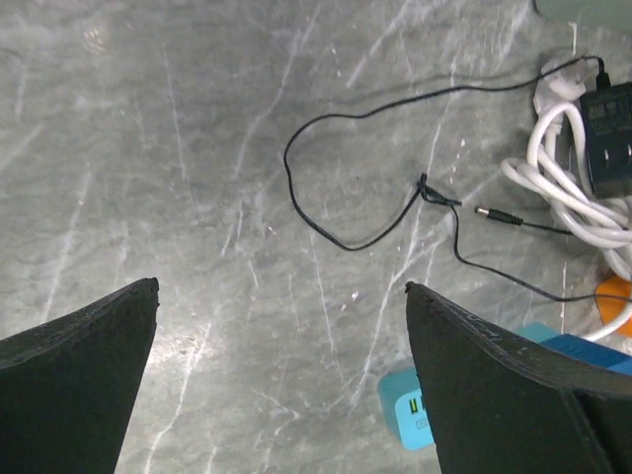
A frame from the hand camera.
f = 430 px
In a mirrored copy of the camera image, which side of the blue power strip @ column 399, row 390 would the black adapter appear on: right or left?
=> left
If a detector's box slid from the black adapter onto the blue power strip by mistake, did it slide right or left?
=> left
Scanning upward from the bottom edge of the image, which of the black adapter or the blue power strip do you hit last?
=> the black adapter
